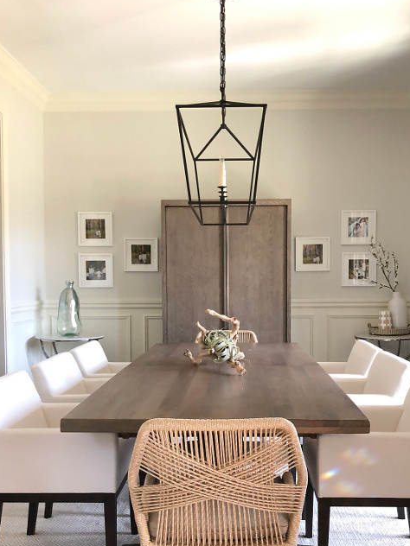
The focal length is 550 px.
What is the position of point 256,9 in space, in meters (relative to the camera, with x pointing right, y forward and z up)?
(0.33, 3.57, 1.65)

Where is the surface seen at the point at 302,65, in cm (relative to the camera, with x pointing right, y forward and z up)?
(79, 451, 167)

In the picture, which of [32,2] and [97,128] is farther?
[97,128]

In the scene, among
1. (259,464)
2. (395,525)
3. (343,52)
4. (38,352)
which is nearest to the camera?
(259,464)

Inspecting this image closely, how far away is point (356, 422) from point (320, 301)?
350 centimetres

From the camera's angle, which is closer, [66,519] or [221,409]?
[221,409]

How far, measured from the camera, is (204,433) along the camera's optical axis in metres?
1.45

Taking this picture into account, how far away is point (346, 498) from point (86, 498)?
0.97 metres

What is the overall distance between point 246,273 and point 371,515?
95.2 inches

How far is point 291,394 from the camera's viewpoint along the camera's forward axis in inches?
84.0

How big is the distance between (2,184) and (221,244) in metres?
1.81

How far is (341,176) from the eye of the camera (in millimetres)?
5213

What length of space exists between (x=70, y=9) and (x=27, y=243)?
2.04 m

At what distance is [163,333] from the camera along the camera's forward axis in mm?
4778

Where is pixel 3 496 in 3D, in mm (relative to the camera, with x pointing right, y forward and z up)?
(-760, 2036, -842)

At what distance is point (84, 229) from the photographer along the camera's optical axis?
211 inches

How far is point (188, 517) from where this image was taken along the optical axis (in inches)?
60.6

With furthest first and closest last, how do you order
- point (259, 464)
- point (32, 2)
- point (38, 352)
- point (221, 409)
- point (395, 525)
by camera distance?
point (38, 352) > point (32, 2) > point (395, 525) > point (221, 409) > point (259, 464)

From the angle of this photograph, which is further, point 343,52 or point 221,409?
point 343,52

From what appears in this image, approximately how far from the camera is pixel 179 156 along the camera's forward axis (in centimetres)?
529

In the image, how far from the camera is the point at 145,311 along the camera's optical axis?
5.28m

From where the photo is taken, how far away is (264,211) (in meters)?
4.70

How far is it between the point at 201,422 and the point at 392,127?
14.8ft
